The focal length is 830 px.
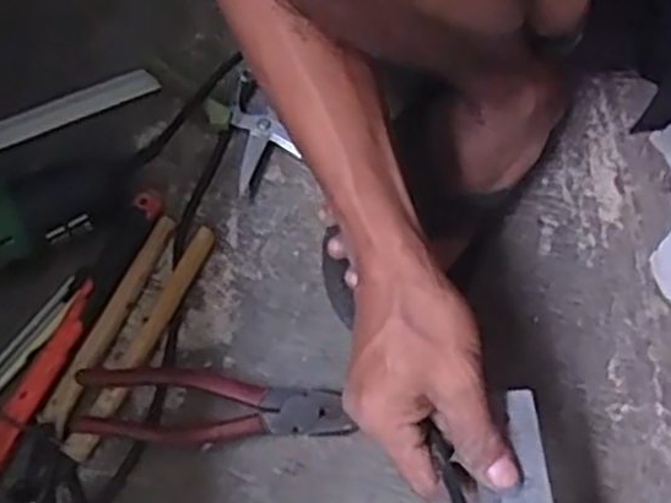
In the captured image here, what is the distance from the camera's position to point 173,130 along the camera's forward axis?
65.1cm

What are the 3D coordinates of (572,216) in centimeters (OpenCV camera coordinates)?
(18.1, -2.7, 63.4)

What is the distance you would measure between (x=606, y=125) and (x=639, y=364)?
0.202 m

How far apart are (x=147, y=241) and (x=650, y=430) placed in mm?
378

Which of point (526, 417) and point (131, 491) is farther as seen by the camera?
point (131, 491)

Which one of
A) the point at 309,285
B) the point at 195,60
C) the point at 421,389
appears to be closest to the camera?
the point at 421,389

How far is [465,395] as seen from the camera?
16.35 inches

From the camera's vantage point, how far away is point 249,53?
1.485 feet

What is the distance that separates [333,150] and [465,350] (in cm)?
12.5

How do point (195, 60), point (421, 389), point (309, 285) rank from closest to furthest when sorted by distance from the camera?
point (421, 389), point (309, 285), point (195, 60)

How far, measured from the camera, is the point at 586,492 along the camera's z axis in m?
0.539

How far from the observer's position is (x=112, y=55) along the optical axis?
0.713 metres

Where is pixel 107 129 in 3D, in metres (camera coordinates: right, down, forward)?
(-0.183, -0.098, 0.666)

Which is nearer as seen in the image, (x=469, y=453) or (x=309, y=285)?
(x=469, y=453)

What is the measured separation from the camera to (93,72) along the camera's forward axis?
0.701 metres

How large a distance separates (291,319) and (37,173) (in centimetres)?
22.4

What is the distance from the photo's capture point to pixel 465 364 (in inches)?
16.29

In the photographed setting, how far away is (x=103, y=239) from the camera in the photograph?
2.001 feet

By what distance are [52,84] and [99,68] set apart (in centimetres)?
4.1

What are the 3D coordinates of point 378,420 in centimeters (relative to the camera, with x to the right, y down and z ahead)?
(2.2, 8.5, 41.6)

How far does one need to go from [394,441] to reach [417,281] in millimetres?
81

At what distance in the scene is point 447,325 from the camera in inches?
16.45

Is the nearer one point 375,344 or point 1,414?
point 375,344
